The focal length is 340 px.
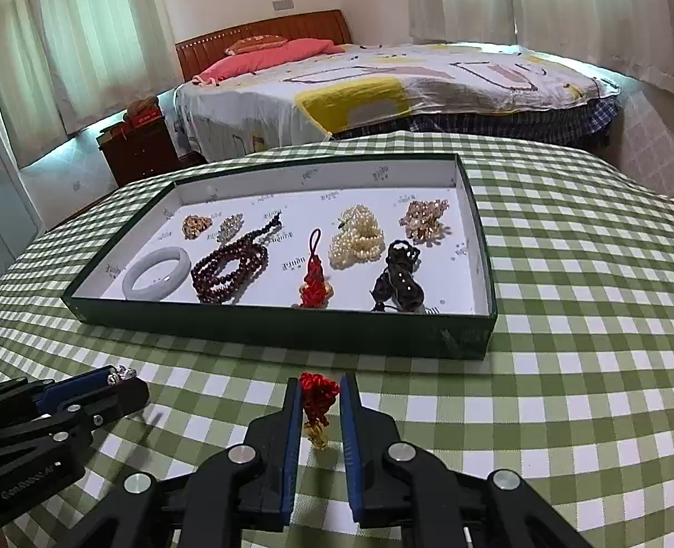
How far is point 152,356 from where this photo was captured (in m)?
0.21

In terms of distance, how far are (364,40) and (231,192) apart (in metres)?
2.65

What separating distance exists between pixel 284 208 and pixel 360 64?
2.572 ft

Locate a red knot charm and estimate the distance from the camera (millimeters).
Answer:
[319,404], 123 millimeters

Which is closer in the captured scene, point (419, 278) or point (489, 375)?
point (489, 375)

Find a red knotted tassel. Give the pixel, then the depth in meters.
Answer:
(314, 279), 0.216 meters

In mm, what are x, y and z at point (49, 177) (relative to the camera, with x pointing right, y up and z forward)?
(-2073, 771, 1760)

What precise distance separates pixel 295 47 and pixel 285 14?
63.6cm

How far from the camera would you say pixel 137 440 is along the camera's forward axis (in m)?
0.15

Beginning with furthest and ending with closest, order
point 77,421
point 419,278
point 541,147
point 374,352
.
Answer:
point 541,147 > point 419,278 > point 374,352 > point 77,421

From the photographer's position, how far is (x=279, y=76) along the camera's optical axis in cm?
90.5

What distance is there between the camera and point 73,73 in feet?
4.77

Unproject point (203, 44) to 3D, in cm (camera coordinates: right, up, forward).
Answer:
(-91.7, 168.1, 190.8)

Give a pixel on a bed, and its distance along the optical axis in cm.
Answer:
(385,89), 56.2 cm

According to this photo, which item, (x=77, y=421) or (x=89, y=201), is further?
(x=89, y=201)

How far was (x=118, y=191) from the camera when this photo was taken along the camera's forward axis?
62.8 cm

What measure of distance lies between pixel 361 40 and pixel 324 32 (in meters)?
0.30

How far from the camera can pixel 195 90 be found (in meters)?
1.60

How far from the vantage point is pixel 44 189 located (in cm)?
177.6

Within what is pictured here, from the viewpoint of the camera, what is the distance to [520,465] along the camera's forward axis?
0.12 meters
